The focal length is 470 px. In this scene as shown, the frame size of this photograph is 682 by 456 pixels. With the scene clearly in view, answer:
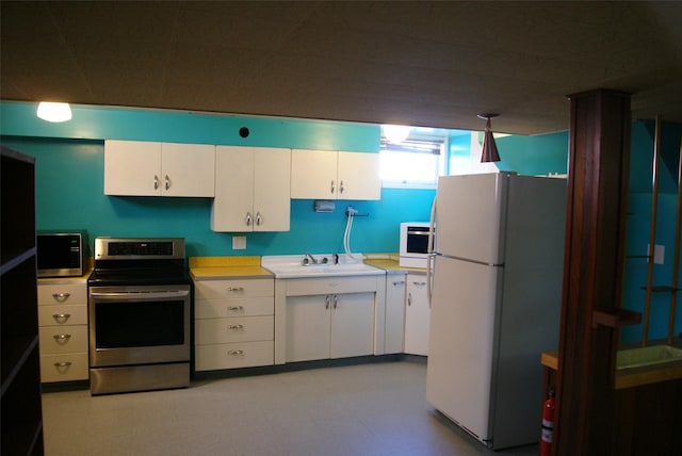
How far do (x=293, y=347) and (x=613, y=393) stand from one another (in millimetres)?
2653

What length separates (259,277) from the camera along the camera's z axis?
13.1 ft

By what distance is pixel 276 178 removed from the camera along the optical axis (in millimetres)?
4250

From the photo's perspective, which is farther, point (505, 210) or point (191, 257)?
point (191, 257)

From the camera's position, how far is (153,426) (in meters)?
3.11

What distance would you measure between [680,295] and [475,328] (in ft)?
3.83

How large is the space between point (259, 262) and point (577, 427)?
10.2ft

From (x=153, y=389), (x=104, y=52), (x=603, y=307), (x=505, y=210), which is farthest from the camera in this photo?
(x=153, y=389)

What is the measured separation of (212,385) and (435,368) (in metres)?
1.80

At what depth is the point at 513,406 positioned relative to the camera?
2.87m

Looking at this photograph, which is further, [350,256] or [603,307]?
[350,256]

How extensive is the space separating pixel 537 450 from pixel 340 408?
1328mm

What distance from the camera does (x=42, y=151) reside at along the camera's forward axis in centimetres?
394

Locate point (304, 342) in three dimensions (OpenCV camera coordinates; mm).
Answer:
(-322, 1004, 4156)

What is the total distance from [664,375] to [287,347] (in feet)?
9.02

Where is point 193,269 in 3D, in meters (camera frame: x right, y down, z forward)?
(-1.32, 0.37, 4.25)

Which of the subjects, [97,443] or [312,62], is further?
[97,443]

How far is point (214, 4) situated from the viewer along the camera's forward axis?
113cm

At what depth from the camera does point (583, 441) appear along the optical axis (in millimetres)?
1986

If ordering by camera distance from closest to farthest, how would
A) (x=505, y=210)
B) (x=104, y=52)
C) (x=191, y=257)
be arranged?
(x=104, y=52), (x=505, y=210), (x=191, y=257)

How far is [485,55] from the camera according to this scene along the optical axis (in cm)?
149

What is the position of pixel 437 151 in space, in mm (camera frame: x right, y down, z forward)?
(1090, -861, 5363)

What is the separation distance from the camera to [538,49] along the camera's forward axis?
1.42m
